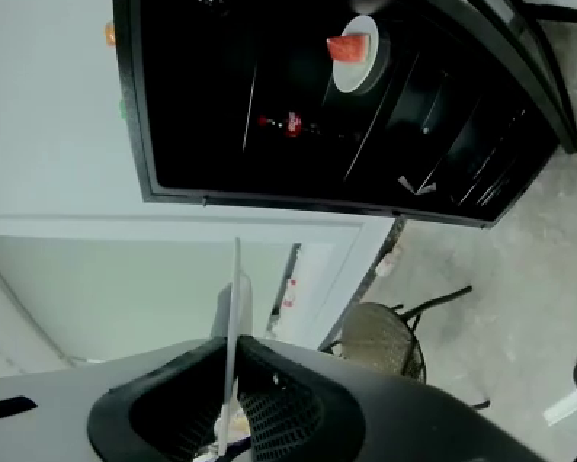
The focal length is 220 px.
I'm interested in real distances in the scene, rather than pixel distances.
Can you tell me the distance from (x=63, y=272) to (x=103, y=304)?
1.109ft

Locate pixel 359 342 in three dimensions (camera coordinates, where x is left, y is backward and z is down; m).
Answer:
(-0.277, -0.780, 0.406)

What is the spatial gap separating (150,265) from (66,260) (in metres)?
0.51

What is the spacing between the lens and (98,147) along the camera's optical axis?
507mm

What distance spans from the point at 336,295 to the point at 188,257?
859 mm

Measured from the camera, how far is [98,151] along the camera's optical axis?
515 millimetres

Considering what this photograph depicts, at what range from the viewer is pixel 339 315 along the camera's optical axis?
1443 mm

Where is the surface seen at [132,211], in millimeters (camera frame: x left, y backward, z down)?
(561, -668, -75)

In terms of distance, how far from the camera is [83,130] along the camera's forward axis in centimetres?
46.0

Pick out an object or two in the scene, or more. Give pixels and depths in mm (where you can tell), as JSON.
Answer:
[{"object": "plate", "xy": [233, 300]}, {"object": "fridge", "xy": [236, 82], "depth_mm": 421}]

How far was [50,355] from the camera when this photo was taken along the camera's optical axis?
1184mm

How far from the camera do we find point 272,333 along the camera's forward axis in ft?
5.22

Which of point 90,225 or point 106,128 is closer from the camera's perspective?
point 106,128

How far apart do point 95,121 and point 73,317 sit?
1.51 meters

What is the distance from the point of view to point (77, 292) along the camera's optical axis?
3.067 ft

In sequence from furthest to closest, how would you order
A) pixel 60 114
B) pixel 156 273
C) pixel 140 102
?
pixel 156 273 → pixel 60 114 → pixel 140 102

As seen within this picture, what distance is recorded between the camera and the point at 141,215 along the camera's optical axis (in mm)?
689

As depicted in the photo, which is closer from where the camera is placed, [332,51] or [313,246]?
[332,51]
